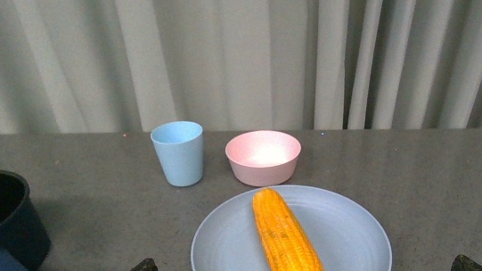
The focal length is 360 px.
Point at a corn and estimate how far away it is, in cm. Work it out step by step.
Location: (296, 266)
Edge pixels: (265, 252), (304, 232)
Span in pixels = √((304 − 265)² + (252 − 232)²) = 44 px
Real span ≈ 4.7 cm
Depth = focal length × real span / span in pixels = 360 × 4.7 / 44 = 38.5 cm
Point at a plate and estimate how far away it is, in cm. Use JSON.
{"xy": [231, 269], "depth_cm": 39.9}
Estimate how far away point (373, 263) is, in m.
0.395
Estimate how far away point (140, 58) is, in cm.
63.6
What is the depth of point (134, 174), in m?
0.585
